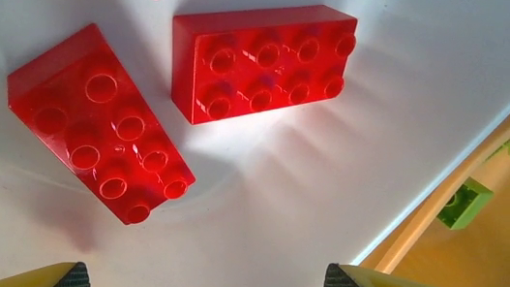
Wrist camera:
If the green brick @ column 468, row 200 were moved halfway toward the red lego @ column 75, row 96, would it then be right of the red lego @ column 75, row 96 in the camera's view?
Yes.
Should I advise someone starting from the red lego @ column 75, row 96 to search to the left in the image for the green brick @ column 468, row 200?
No.
If you scatter-plot the objects' pixel coordinates on matplotlib's default y-up axes without inverting them, which of the green brick @ column 468, row 200 or the red lego @ column 75, row 96 is plotted higher?
The green brick.
If each object's y is its pixel distance from the top edge of the image, which is nearer zero, the red lego @ column 75, row 96 or the green brick @ column 468, row 200?
The red lego.
